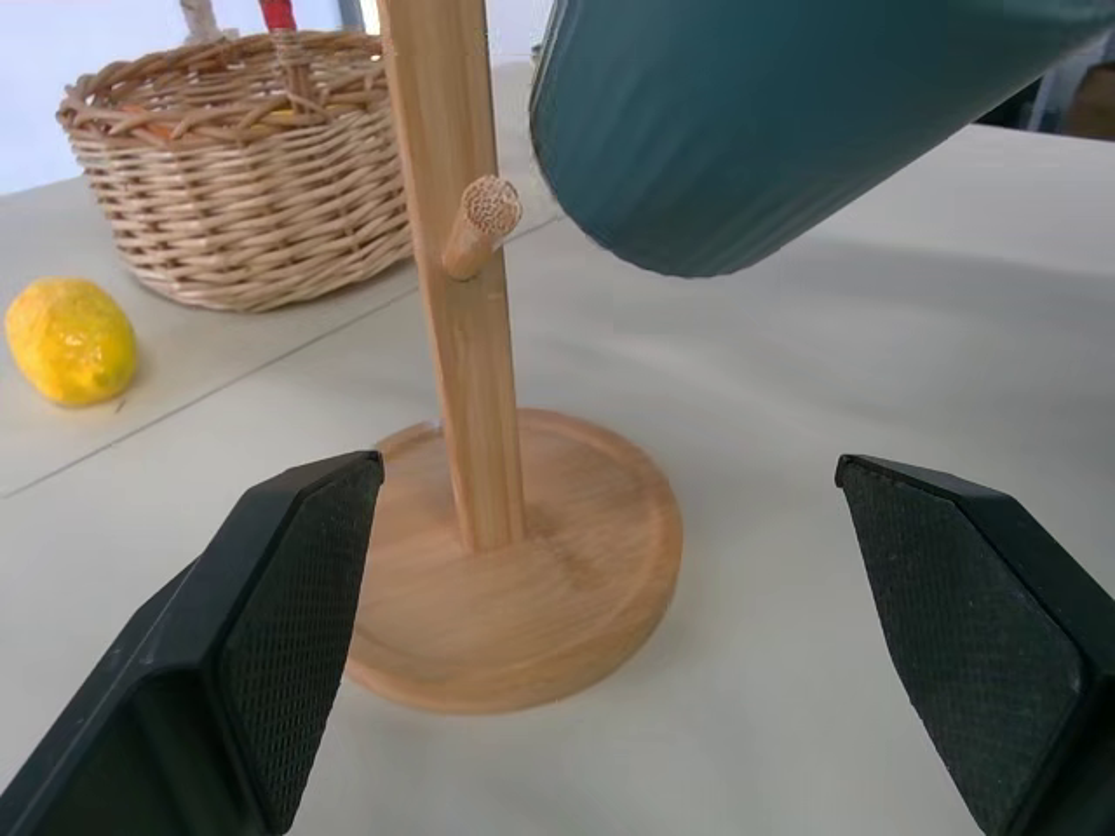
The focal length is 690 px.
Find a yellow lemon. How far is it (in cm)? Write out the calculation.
Position in the image: (68, 340)
Opposite edges: (71, 277), (71, 406)
Apparent size = 406 - 277 = 129 px
Physical size ≈ 6.0 cm
Distance from the camera = focal length * physical size / apparent size = 690 * 6.0 / 129 = 32.1 cm
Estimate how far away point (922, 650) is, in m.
0.080
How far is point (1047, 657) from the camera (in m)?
0.062
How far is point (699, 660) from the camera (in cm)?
19.9
